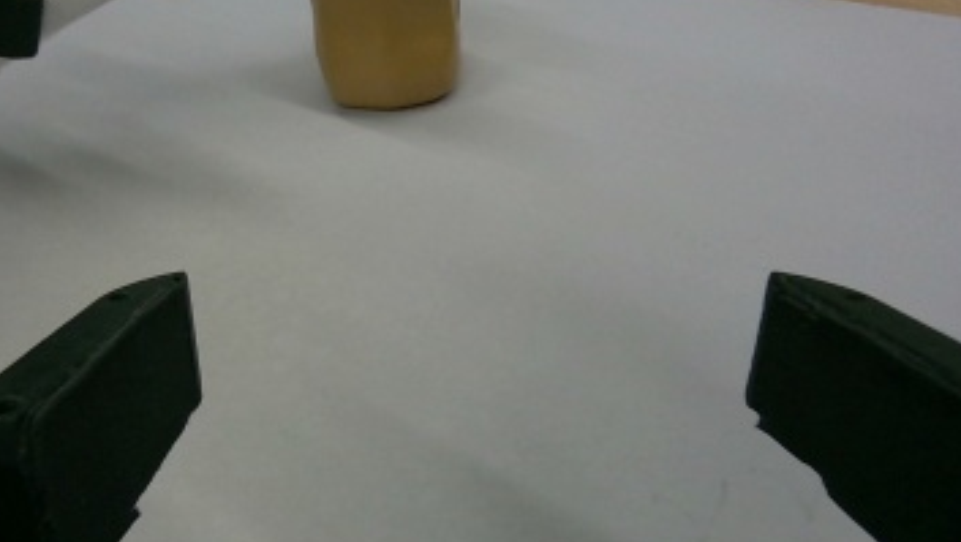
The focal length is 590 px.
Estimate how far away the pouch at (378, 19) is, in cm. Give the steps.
Actual size: about 6.1 cm
Endpoints: (314, 19), (458, 19)
Size in the image = 458 - 314 = 144 px
Distance = focal length * actual size / size in the image = 590 * 6.1 / 144 = 25.0 cm
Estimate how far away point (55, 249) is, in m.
0.215
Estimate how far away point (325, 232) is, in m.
0.214
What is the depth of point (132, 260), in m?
0.209
